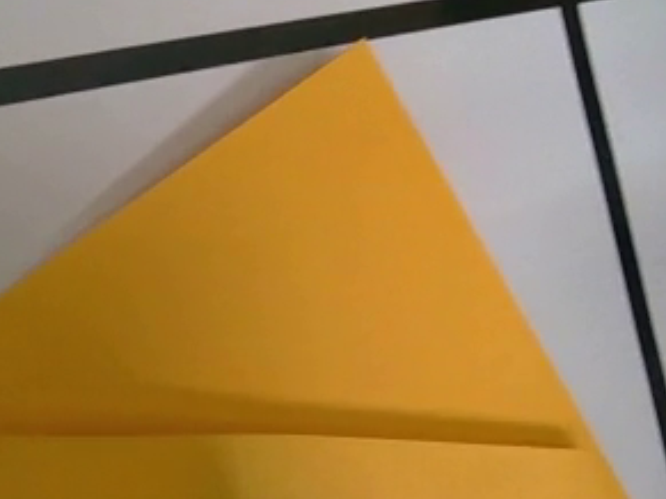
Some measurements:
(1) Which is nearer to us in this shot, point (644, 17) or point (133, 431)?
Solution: Point (133, 431).
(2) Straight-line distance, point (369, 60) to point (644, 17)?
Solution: Approximately 52 mm.
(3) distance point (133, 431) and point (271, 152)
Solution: Approximately 36 mm.
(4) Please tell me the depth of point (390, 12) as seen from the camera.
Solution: Approximately 120 mm.
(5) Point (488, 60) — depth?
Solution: Approximately 128 mm.
